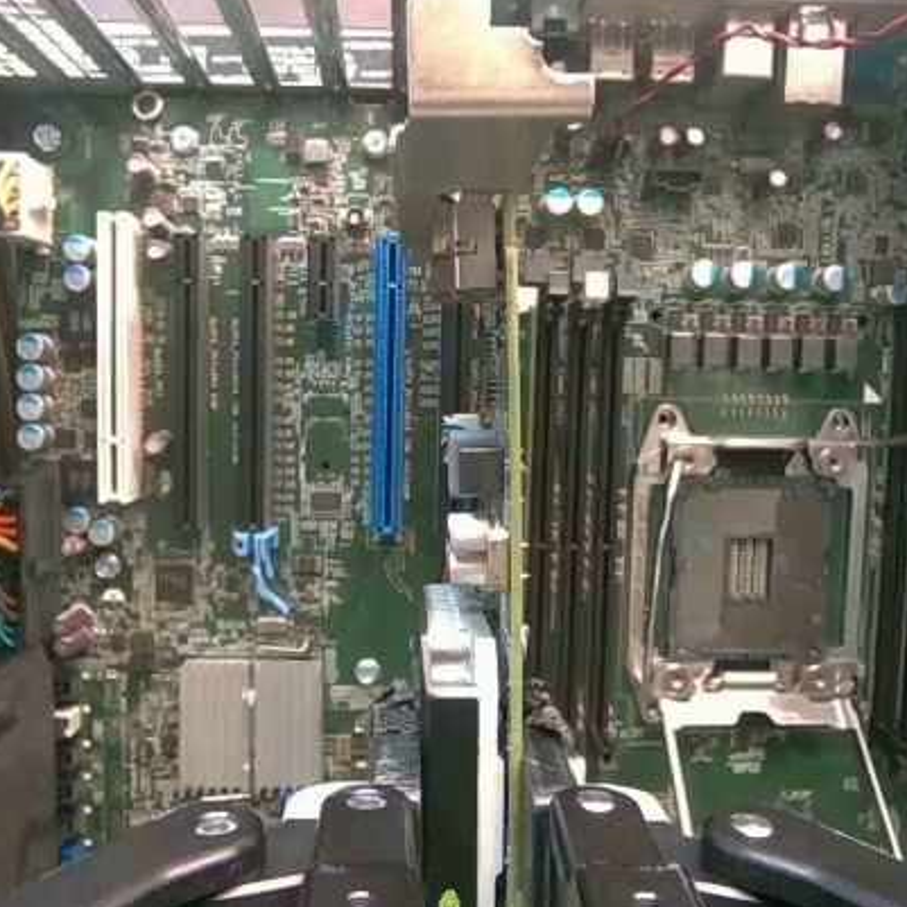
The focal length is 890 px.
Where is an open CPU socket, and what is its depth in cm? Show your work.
Location: (754, 562)
Endpoints: (630, 640), (857, 621)
Size in pixels = √((857 - 630)² + (640 - 621)²) = 228 px
Actual size ≈ 7.5 cm
Distance = focal length × actual size / size in pixels = 890 × 7.5 / 228 = 29.3 cm
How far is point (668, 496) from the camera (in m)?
0.277
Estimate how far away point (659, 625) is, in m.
0.285
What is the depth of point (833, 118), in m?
0.275
